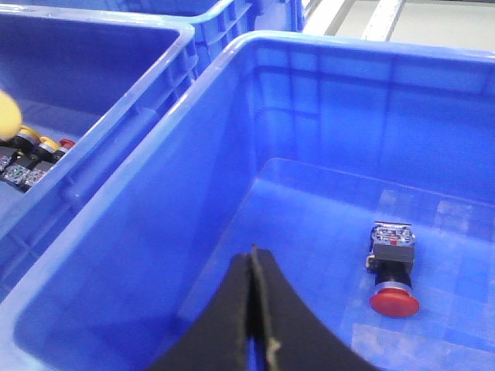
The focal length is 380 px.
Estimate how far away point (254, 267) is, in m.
0.10
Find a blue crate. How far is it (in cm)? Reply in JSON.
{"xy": [330, 137], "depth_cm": 38.2}
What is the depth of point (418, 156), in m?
0.35
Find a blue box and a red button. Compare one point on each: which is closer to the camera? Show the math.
Blue box: pixel (219, 21), depth: about 39.2 cm
Red button: pixel (390, 301), depth: about 29.5 cm
Depths: 29.5 < 39.2
Closer to the camera: red button
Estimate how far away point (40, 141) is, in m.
0.53
